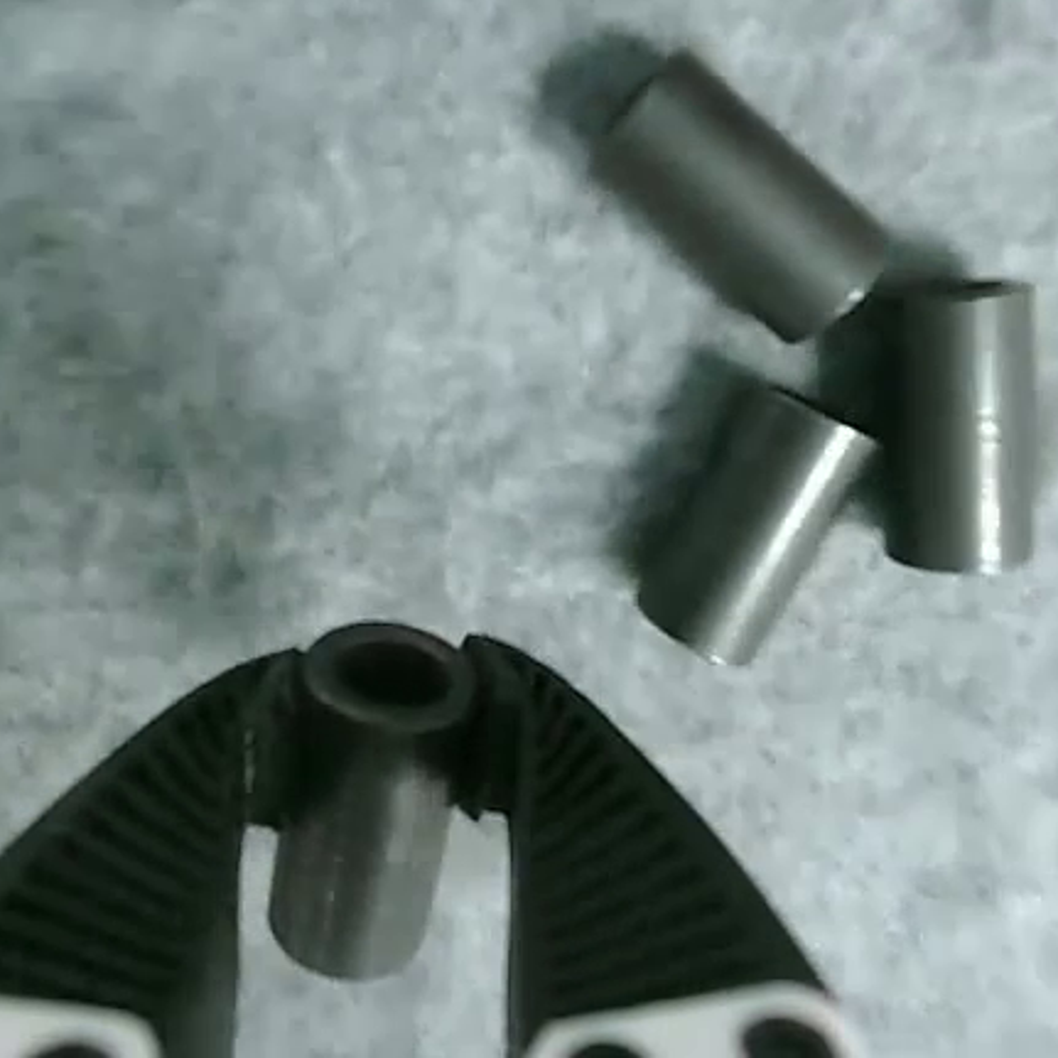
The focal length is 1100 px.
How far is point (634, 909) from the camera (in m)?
0.088
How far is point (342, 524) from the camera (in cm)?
15.5
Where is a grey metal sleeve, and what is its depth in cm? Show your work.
Location: (764, 224)
Endpoints: (628, 103), (852, 305)
Apparent span = √((852 - 628)² + (305 - 103)²) = 302 px
Actual span ≈ 3.5 cm
Distance from the camera = focal length × actual span / apparent span = 1100 × 3.5 / 302 = 12.7 cm
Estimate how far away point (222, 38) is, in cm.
14.1
